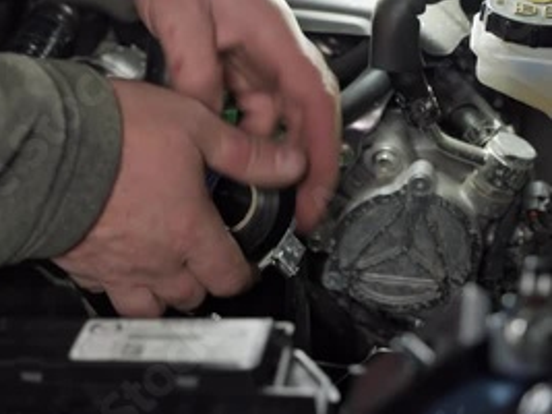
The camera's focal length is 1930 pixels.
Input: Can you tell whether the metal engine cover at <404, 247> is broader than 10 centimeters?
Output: no
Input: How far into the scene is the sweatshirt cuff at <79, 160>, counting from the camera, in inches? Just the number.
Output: 35.6
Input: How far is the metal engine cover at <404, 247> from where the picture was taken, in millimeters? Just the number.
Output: 1011
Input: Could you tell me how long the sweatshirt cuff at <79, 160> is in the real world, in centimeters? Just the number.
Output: 8.6
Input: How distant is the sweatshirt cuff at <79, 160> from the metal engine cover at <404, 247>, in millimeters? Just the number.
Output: 209
